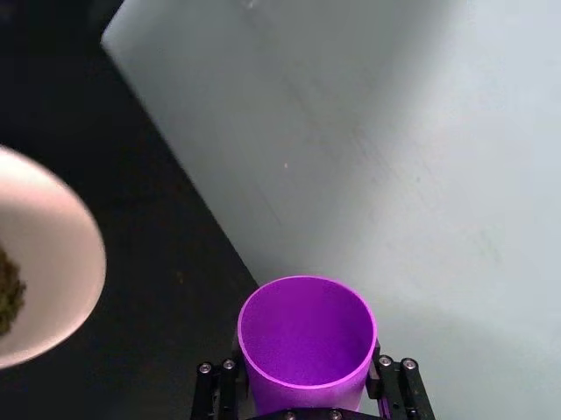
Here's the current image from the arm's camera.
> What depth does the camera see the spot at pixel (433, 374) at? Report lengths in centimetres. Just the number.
71.8
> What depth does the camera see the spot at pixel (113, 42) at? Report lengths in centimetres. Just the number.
87.9
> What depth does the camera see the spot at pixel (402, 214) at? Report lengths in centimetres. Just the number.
68.8
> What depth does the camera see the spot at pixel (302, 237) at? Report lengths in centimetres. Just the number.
77.1
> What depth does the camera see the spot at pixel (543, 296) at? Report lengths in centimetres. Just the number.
62.1
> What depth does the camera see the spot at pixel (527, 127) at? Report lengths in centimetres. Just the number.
59.4
